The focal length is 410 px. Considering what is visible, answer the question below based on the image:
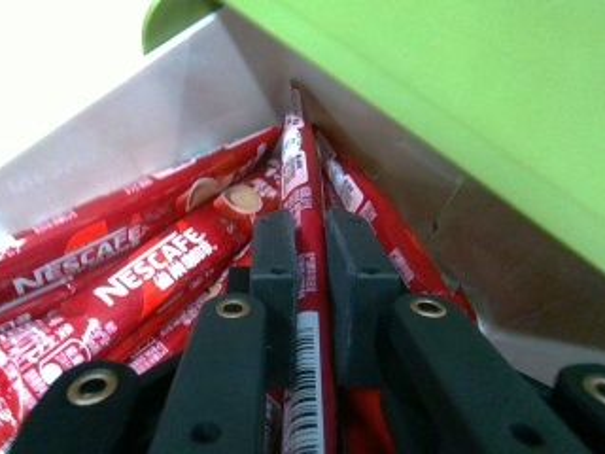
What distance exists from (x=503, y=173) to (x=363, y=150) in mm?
80

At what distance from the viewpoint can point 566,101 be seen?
99mm

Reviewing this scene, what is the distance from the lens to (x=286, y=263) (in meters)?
0.079

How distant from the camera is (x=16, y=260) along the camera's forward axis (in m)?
0.097

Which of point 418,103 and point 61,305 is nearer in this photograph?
point 418,103

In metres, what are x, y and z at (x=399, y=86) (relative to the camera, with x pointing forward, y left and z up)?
(0.090, -0.021, 0.030)

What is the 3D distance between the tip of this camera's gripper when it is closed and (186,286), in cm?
4.0

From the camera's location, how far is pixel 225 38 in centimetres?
12.2

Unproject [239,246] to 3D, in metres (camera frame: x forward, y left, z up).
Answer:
(0.144, 0.023, -0.007)

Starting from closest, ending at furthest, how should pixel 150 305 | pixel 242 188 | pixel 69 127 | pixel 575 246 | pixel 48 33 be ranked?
pixel 575 246 < pixel 69 127 < pixel 150 305 < pixel 242 188 < pixel 48 33

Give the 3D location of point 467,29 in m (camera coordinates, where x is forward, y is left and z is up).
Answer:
(0.108, -0.042, 0.050)

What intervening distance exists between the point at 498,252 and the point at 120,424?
13.5 cm

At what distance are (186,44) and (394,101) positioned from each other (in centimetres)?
6.2

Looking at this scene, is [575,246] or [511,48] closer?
[575,246]

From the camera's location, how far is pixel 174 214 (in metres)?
0.134

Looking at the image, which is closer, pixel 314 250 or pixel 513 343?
pixel 314 250

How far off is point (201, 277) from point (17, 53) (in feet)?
0.792

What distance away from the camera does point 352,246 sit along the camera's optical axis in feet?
0.279

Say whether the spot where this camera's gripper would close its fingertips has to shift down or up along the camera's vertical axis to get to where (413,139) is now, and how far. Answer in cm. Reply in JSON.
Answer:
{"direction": "up", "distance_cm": 2.4}

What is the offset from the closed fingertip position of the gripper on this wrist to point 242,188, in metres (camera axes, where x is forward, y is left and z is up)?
(0.045, 0.022, 0.021)

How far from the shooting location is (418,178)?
0.504ft

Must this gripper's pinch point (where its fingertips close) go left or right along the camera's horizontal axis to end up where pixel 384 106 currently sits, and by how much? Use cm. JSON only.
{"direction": "right", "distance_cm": 1.8}

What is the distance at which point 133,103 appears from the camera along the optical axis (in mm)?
109

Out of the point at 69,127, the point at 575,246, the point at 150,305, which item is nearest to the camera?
the point at 575,246

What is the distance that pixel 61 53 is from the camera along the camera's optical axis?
260 millimetres

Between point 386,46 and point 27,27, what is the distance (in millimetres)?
287
